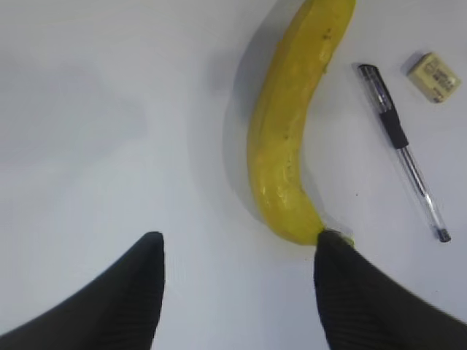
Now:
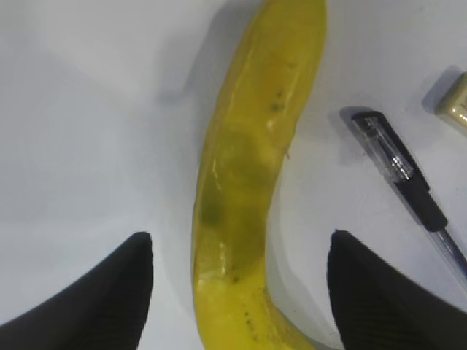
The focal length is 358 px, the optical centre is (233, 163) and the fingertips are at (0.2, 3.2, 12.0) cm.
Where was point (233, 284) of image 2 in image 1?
[285, 139]
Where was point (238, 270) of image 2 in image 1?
[289, 131]
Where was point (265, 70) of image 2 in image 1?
[322, 15]
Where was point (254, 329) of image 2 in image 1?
[291, 174]
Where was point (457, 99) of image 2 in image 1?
[421, 66]
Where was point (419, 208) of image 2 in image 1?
[391, 133]
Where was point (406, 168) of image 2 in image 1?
[387, 104]
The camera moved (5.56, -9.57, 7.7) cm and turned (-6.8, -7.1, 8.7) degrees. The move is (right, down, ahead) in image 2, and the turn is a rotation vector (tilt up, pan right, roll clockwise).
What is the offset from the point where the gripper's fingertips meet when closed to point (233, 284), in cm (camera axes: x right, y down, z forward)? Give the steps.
Match in image 1: (285, 139)
Lens distortion: small
Without the rotation = (285, 139) rotated by (6.8, 7.1, -8.7) degrees = (325, 83)
Disparity in y = 83 − 284 = -201 px
Pixels from centre = 83 − 163 = -80 px
Depth = (focal length × move down − pixels from centre × move ahead) ÷ disparity = (358 × (-9.57) − (-80) × 7.7) ÷ (-201) = (-3426.06 − (-616)) ÷ (-201) = -2810.06 ÷ (-201) = 14.0 cm
Right of the camera = (x − centre x) × depth ÷ focal length = (233 − 233) × 14.0 ÷ 358 = 0.0 cm
Down from the camera = (y − centre y) × depth ÷ focal length = (284 − 163) × 14.0 ÷ 358 = 4.7 cm
From the fingertips = (right, down, depth) − fingertips = (0.0, 4.7, 14.0) − (0.2, 3.2, 12.0) = (-0.2, 1.5, 2.0) cm
Between the fingers? no
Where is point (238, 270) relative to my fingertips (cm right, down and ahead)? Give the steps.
Match in image 1: (289, 131)
Lens distortion: small
Without the rotation = (289, 131) rotated by (6.8, 7.1, -8.7) degrees = (328, 74)
Disparity in y = 74 − 270 = -196 px
Pixels from centre = 74 − 163 = -89 px
Depth = (focal length × move down − pixels from centre × move ahead) ÷ disparity = (358 × (-9.57) − (-89) × 7.7) ÷ (-196) = (-3426.06 − (-685.3)) ÷ (-196) = -2740.76 ÷ (-196) = 14.0 cm
Right of the camera = (x − centre x) × depth ÷ focal length = (238 − 233) × 14.0 ÷ 358 = 0.2 cm
Down from the camera = (y − centre y) × depth ÷ focal length = (270 − 163) × 14.0 ÷ 358 = 4.2 cm
From the fingertips = (right, down, depth) − fingertips = (0.2, 4.2, 14.0) − (0.2, 3.2, 12.0) = (0.0, 1.0, 2.0) cm
Between the fingers? maybe
